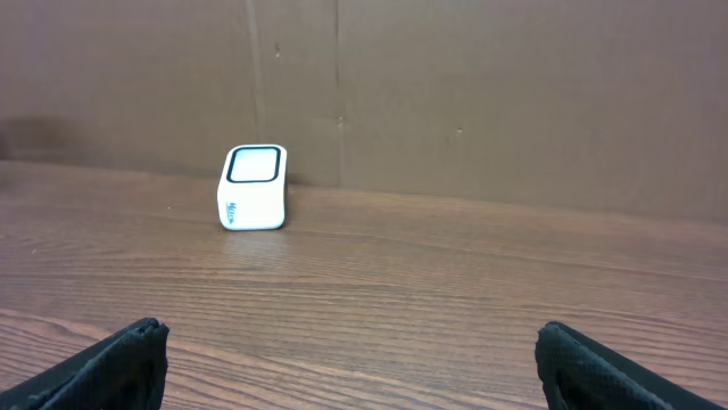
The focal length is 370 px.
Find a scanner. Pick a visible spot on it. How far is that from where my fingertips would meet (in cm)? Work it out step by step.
Where the fingertips would meet: at (359, 339), depth ~ 9.5 cm
Scanner: at (255, 187), depth ~ 50.2 cm
Ahead = object depth - fingertip depth = 50.2 - 9.5 = 40.7 cm
Right of the fingertips ~ -14.3 cm
Down from the fingertips ~ -5.7 cm
Distance = sqrt(ahead**2 + right**2 + down**2) = sqrt(40.7**2 + (-14.3)**2 + (-5.7)**2) = 43.5 cm
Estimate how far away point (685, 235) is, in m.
0.514
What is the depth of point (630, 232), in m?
0.519
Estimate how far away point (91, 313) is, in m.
0.364
